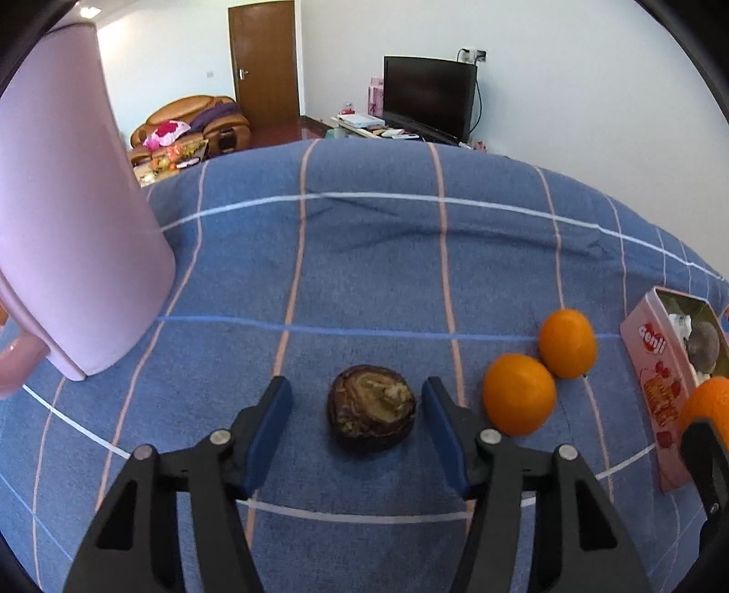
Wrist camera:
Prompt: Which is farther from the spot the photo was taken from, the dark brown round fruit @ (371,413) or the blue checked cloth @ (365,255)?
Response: the blue checked cloth

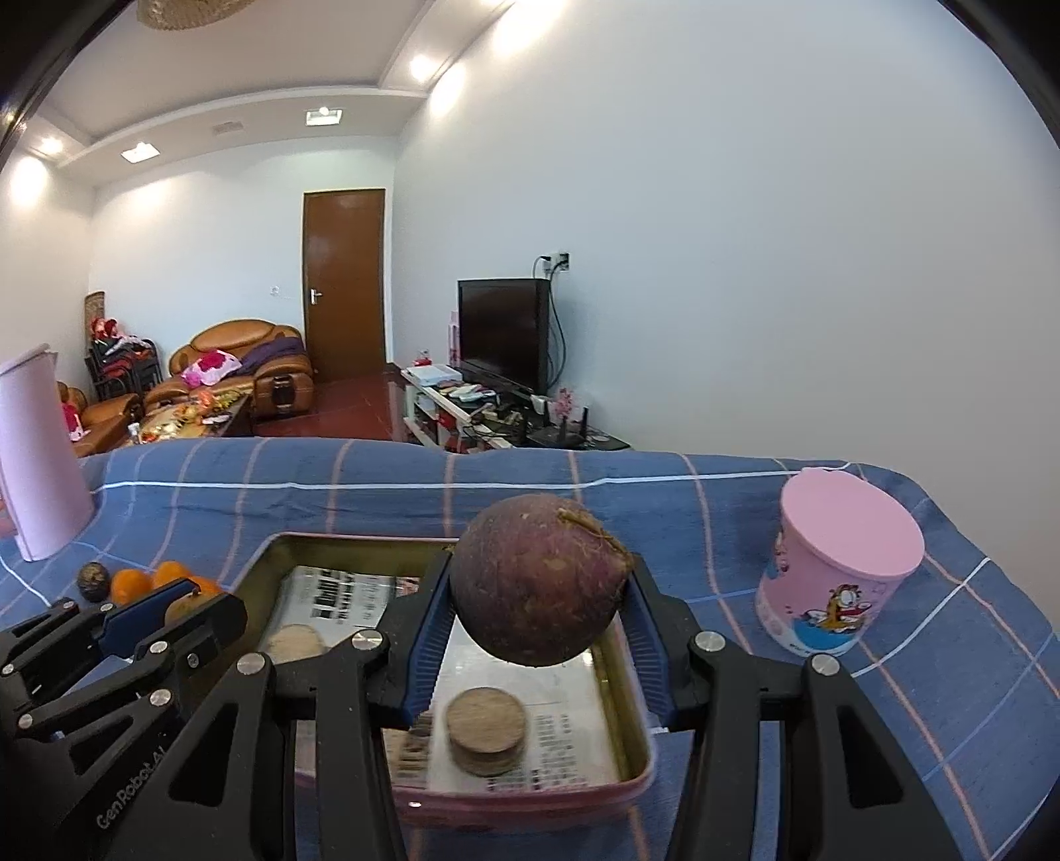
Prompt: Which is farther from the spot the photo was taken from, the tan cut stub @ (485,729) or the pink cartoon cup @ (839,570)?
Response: the pink cartoon cup

